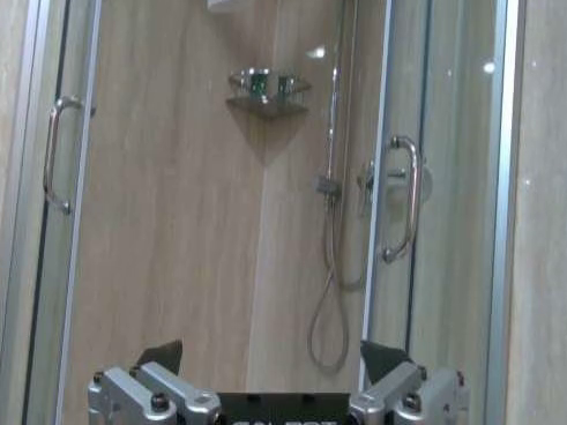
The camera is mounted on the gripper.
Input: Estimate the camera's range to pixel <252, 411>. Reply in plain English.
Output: In this image, the depth of pixel <252, 411> is roughly 13.9 centimetres.
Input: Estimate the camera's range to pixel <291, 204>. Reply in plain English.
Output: In this image, the depth of pixel <291, 204> is roughly 140.2 centimetres.
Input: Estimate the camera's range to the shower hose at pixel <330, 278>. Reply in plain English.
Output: In this image, the depth of the shower hose at pixel <330, 278> is roughly 122.9 centimetres.
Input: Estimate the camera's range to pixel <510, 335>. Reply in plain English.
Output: In this image, the depth of pixel <510, 335> is roughly 86.0 centimetres.
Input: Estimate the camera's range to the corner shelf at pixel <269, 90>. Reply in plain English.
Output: In this image, the depth of the corner shelf at pixel <269, 90> is roughly 141.3 centimetres.
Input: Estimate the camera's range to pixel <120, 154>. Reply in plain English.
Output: In this image, the depth of pixel <120, 154> is roughly 114.6 centimetres.
